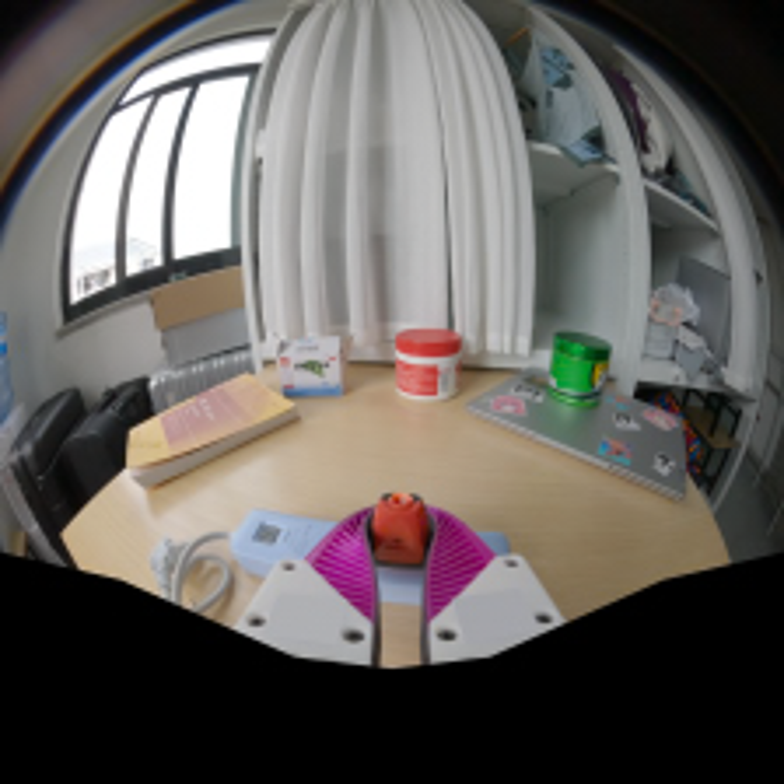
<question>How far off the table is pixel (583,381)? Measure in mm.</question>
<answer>54 millimetres</answer>
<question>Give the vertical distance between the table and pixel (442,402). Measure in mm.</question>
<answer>0 millimetres</answer>
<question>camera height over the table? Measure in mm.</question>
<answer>196 millimetres</answer>
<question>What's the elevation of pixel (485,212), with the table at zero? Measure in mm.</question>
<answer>280 millimetres</answer>
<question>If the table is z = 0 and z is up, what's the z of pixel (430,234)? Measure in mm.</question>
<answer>244 millimetres</answer>
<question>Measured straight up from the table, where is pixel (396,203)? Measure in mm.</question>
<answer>304 millimetres</answer>
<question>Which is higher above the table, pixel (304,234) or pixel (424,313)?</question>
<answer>pixel (304,234)</answer>
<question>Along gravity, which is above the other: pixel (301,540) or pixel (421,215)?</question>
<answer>pixel (421,215)</answer>
